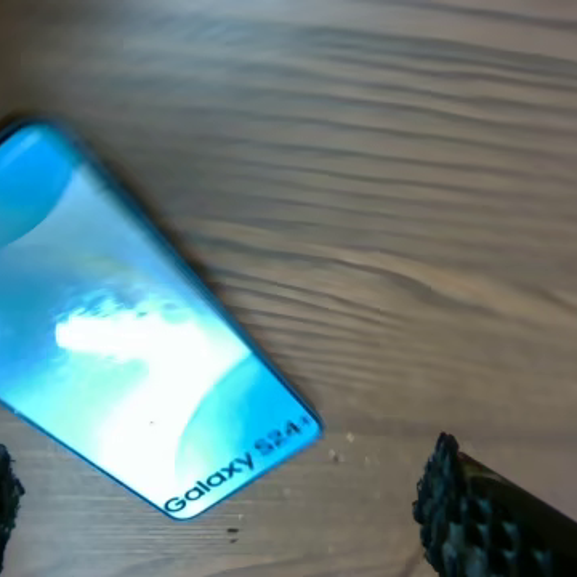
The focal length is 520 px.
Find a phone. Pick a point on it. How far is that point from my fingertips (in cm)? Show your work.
Where the fingertips would meet: at (222, 473), depth ~ 9.5 cm
Phone: at (24, 273), depth ~ 14.6 cm
Ahead = object depth - fingertip depth = 14.6 - 9.5 = 5.1 cm
Right of the fingertips ~ -5.6 cm
Down from the fingertips ~ -3.8 cm
Straight-line distance = sqrt(ahead**2 + right**2 + down**2) = sqrt(5.1**2 + (-5.6)**2 + (-3.8)**2) = 8.5 cm
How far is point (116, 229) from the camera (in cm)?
14.6
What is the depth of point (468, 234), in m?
0.185
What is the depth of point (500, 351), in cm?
21.9
